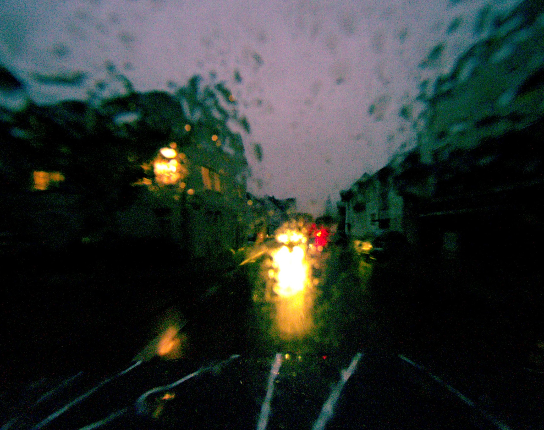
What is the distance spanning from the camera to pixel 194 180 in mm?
12618

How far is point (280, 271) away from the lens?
31.6 feet

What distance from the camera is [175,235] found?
12554mm

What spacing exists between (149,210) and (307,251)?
11061 mm

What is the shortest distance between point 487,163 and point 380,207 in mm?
15230

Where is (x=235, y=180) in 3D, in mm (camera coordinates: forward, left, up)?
(18643, 2810, 2616)

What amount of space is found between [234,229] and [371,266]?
1057 centimetres

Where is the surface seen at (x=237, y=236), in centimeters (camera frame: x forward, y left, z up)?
(1892, 273, -171)

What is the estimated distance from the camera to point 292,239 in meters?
28.8

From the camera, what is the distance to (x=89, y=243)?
11886 millimetres

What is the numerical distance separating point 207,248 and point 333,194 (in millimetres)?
25083

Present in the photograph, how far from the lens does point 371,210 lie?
2719 cm

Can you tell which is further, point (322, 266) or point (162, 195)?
point (162, 195)

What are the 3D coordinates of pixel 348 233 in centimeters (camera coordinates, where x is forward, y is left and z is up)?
(4040, -1310, -314)

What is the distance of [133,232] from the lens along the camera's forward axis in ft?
42.9

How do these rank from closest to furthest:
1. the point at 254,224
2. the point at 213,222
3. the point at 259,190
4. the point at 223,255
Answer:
1. the point at 213,222
2. the point at 223,255
3. the point at 254,224
4. the point at 259,190

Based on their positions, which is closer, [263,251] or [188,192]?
[188,192]

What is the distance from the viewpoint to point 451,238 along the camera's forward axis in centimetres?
1086

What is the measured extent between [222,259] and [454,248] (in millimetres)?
12019

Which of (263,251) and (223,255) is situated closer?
(223,255)

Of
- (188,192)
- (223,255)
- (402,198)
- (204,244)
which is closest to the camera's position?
(188,192)

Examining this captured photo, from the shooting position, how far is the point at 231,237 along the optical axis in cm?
1737

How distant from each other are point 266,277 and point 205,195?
7182 millimetres
